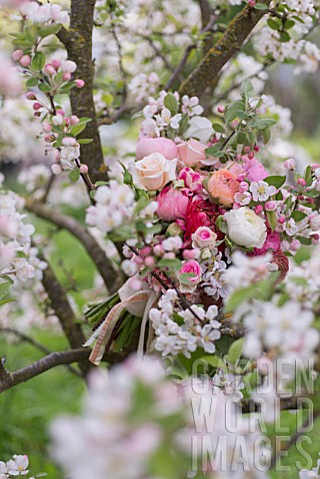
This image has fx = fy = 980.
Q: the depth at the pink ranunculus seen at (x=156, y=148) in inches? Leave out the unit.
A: 53.4
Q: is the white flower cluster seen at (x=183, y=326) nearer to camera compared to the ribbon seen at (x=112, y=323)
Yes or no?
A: yes
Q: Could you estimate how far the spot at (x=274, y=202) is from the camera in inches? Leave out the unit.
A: 51.0
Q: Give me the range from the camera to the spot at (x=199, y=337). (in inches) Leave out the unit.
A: 44.9
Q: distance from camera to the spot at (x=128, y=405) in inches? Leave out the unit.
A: 33.1
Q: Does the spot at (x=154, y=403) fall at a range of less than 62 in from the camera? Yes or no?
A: yes
